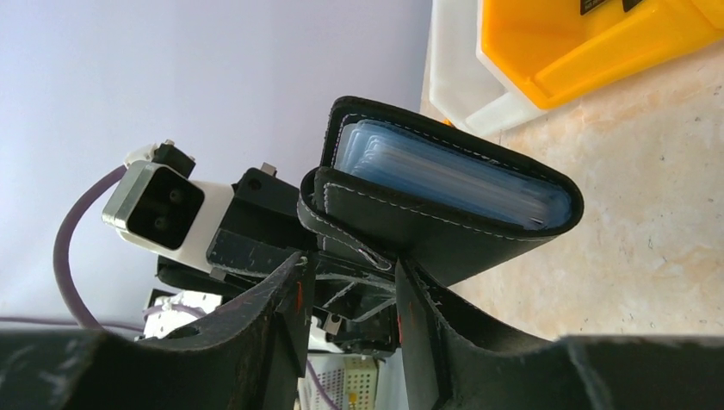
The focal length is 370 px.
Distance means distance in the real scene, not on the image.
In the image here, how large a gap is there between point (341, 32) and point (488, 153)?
0.668 metres

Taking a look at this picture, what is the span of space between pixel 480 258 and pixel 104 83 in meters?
0.778

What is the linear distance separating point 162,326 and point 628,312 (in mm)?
469

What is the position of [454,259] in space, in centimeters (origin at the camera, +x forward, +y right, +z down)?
(13.0, 3.3, 1.9)

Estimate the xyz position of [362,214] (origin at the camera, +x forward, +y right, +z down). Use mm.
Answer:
(119, 0, 3)

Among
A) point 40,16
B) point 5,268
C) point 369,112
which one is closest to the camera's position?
point 369,112

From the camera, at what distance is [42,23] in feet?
2.070

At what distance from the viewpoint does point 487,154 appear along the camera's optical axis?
10.4 centimetres

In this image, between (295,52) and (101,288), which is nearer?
(295,52)

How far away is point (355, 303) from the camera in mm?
222

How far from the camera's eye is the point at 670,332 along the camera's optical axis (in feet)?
0.658

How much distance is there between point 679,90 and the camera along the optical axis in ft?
0.663

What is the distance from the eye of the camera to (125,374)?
1.37 inches

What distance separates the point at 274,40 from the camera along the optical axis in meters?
0.682

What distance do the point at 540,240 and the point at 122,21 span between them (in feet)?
2.583

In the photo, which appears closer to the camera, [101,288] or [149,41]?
[149,41]

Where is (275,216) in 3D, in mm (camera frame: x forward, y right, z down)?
(228, -53, 7)

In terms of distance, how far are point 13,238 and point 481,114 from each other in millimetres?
889

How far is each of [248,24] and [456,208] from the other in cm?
69.2

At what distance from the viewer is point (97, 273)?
0.758 meters

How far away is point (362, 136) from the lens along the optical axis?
4.18 inches

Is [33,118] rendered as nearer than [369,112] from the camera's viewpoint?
No

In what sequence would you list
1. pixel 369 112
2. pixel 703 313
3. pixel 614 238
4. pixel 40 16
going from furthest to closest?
pixel 40 16, pixel 614 238, pixel 703 313, pixel 369 112
